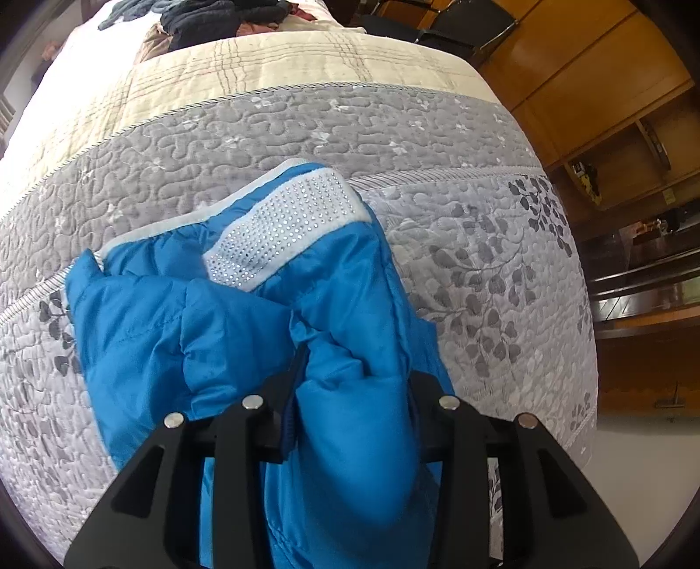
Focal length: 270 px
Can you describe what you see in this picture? My two black gripper fingers are at a bright blue padded garment with a sparkly white band, lying on a grey quilted bed cover with a leaf pattern, with wooden furniture off to the right.
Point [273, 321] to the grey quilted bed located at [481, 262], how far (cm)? 23.5 cm
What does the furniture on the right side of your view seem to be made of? It seems to be made of wood.
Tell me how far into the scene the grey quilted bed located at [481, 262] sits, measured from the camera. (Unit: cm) 27.1 cm
